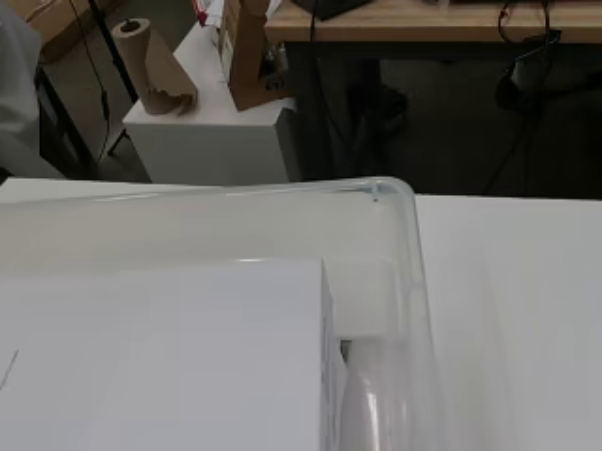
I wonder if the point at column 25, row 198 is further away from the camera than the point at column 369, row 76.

No.

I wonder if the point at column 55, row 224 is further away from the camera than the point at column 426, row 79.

No.

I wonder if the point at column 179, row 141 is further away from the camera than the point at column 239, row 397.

Yes.

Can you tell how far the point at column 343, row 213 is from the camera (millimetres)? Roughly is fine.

About 427 millimeters.

